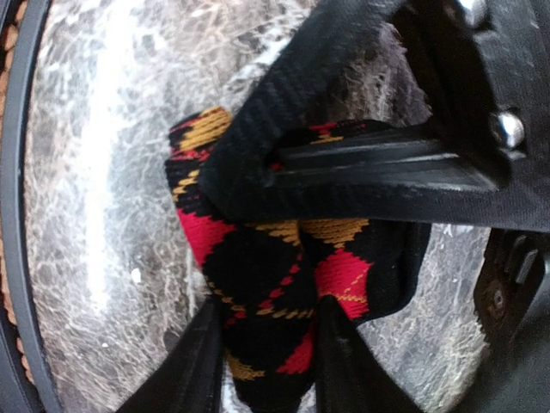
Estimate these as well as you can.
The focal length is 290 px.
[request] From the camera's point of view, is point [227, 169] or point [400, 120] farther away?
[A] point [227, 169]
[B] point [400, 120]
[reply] [B] point [400, 120]
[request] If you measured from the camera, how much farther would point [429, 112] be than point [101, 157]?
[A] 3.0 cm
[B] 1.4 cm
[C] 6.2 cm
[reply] [A] 3.0 cm
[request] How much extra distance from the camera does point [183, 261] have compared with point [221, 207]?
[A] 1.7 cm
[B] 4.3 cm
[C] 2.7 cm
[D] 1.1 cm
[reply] [C] 2.7 cm
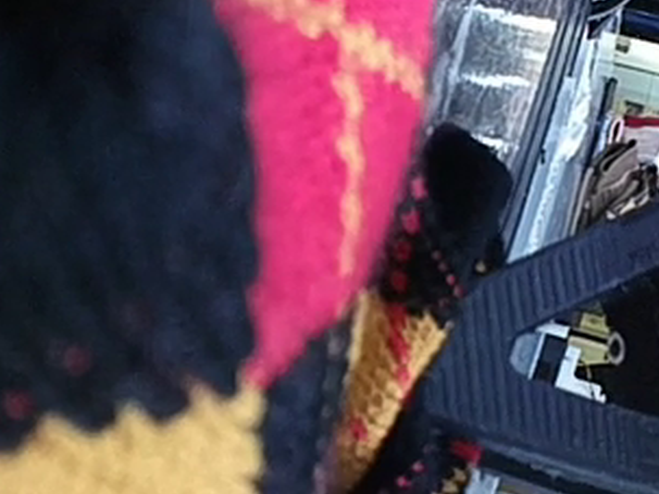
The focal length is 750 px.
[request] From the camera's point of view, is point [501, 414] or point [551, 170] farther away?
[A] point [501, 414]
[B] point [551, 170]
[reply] [B] point [551, 170]
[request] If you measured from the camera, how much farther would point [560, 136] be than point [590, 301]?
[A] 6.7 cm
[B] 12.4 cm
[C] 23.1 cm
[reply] [C] 23.1 cm
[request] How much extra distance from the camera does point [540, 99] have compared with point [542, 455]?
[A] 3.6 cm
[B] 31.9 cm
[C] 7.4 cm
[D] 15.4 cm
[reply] [D] 15.4 cm
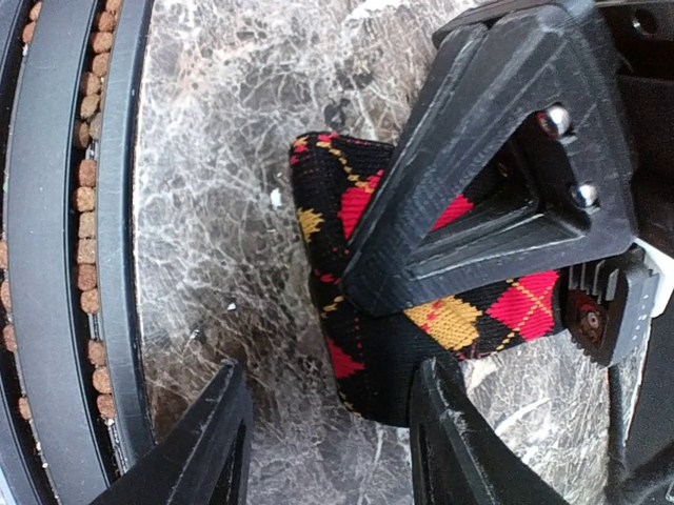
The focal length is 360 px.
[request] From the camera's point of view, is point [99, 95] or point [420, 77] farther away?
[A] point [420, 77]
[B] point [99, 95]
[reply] [A] point [420, 77]
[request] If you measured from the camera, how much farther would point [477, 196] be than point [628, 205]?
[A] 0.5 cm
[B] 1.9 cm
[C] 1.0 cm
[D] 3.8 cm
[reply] [D] 3.8 cm
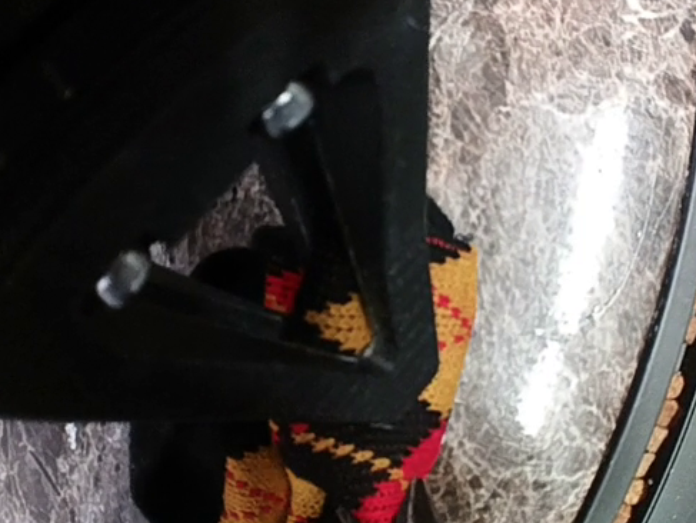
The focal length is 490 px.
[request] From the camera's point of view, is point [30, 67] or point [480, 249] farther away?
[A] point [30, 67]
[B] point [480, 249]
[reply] [B] point [480, 249]
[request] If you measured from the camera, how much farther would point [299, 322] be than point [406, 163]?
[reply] 2.0 cm
